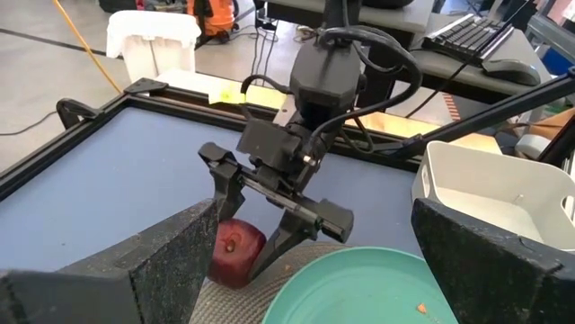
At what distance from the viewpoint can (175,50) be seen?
1606mm

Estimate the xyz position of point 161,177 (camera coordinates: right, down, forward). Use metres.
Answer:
(-0.187, 0.018, 0.423)

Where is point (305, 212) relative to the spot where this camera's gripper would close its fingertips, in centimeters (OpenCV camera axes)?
(0.5, 2.5, 16.1)

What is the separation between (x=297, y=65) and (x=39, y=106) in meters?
2.430

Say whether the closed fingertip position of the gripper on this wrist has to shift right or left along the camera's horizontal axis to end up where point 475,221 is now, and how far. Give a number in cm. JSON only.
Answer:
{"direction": "right", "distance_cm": 4.3}

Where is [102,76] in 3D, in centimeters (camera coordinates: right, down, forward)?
(-151.9, -72.2, 234.0)

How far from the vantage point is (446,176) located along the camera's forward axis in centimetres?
44.9

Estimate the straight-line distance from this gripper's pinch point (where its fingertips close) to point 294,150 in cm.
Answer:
14.5

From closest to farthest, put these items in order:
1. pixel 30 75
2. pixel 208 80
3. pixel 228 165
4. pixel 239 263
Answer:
pixel 239 263 < pixel 228 165 < pixel 208 80 < pixel 30 75

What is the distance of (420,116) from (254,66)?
222.0 cm

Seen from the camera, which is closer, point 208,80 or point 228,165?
point 228,165

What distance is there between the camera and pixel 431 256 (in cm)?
9.4

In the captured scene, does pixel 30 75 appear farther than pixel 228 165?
Yes

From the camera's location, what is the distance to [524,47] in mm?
842

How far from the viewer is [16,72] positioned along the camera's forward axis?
88.93 inches

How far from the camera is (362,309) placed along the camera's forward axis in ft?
0.985

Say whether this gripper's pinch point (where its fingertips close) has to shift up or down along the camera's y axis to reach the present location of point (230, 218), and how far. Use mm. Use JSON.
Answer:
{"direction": "down", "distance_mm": 37}

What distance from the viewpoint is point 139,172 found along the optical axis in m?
0.428

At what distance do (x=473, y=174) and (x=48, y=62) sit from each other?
3.179 meters

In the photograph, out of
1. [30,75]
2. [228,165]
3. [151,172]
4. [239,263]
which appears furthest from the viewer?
[30,75]

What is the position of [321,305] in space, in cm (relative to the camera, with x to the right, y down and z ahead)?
(3.2, 14.3, 29.6)

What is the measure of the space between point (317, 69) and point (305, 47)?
0.097 feet

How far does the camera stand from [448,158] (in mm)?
433

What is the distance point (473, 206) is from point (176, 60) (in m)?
1.650

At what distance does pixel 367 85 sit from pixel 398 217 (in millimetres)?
441

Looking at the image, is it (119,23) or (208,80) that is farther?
(119,23)

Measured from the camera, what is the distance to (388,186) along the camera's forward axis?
0.456 metres
